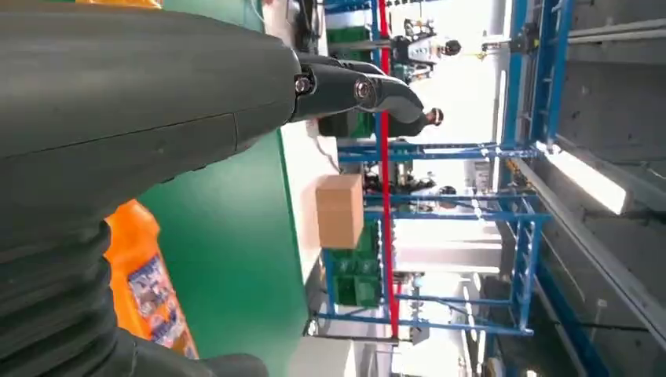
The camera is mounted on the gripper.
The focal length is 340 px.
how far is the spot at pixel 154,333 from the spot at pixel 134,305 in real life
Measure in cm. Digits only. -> 3.8
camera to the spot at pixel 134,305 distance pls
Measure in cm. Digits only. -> 30.6
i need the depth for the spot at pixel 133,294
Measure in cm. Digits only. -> 30.4
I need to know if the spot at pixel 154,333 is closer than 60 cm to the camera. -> yep
